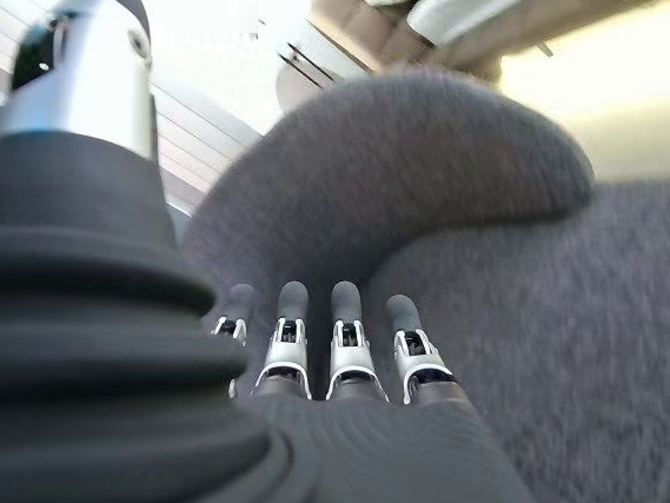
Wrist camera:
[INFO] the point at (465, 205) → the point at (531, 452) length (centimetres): 35
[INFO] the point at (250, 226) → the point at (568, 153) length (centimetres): 52
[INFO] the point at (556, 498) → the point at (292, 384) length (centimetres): 35
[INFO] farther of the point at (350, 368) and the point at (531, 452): point at (531, 452)
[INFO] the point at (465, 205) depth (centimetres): 59
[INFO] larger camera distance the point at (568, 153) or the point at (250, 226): point at (250, 226)
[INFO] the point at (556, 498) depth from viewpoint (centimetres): 33
